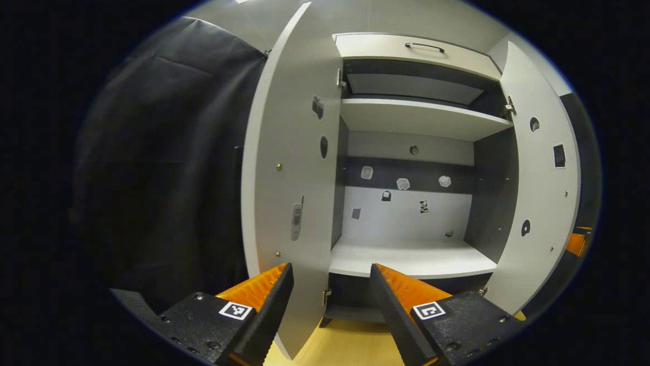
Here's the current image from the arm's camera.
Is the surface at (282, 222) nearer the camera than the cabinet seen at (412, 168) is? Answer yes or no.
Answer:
yes
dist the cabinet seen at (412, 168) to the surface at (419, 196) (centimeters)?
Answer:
11.7 cm
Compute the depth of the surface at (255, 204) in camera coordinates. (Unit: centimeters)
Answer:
13.0 cm
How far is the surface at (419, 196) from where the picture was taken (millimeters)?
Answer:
575 mm
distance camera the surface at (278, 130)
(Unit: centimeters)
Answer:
15.2 cm
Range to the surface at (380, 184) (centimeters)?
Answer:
61.8 cm
